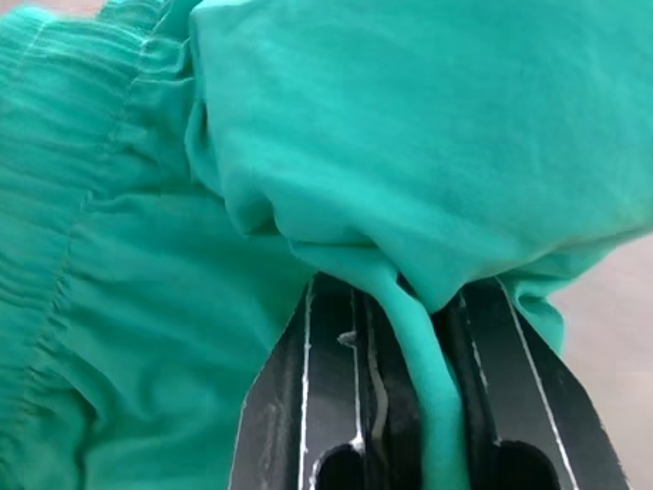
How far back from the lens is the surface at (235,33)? Approx. 8.0 centimeters.
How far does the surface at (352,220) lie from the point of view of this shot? Approx. 6.9 centimeters.
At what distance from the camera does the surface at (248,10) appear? Approx. 8.0 centimeters.
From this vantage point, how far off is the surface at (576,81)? Approx. 6.8 centimeters.
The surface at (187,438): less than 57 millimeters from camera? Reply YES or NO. NO.
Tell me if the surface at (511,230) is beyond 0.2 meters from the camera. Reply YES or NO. NO.
